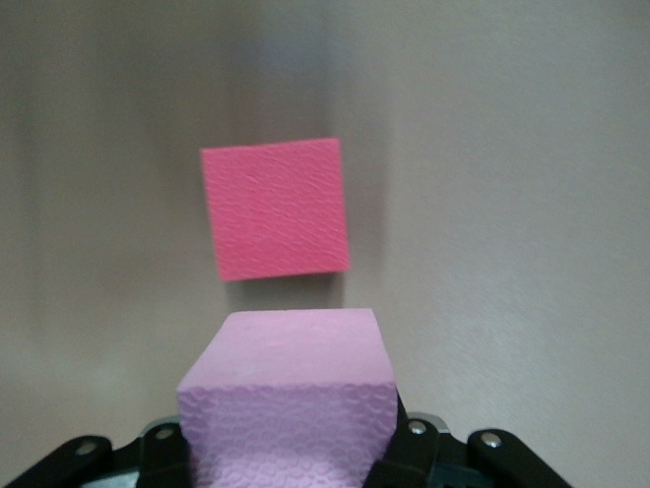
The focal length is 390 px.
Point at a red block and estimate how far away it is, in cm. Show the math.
Pixel: (275, 208)
Opposite edges: (209, 216), (344, 204)
Span in the image = sqrt((344 - 209)**2 + (216 - 204)**2) = 136 px
True span ~ 6.0 cm
Depth = focal length * true span / span in the image = 390 * 6.0 / 136 = 17.2 cm
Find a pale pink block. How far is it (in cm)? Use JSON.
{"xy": [289, 386], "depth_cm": 10.9}
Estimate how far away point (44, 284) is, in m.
0.273
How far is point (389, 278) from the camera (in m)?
0.238
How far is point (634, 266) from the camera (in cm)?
21.7
